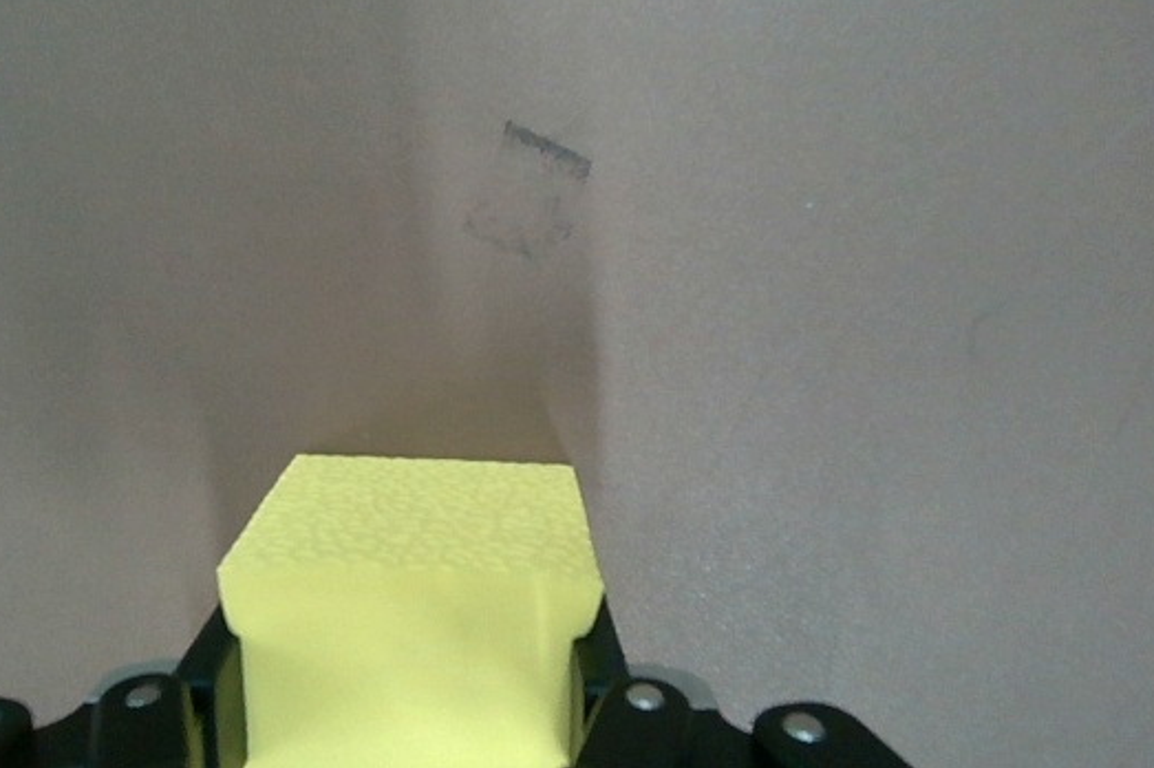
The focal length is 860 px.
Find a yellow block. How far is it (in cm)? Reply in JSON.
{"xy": [411, 596], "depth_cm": 12.6}
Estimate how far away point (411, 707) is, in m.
0.13
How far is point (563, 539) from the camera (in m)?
0.14
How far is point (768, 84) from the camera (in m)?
0.17
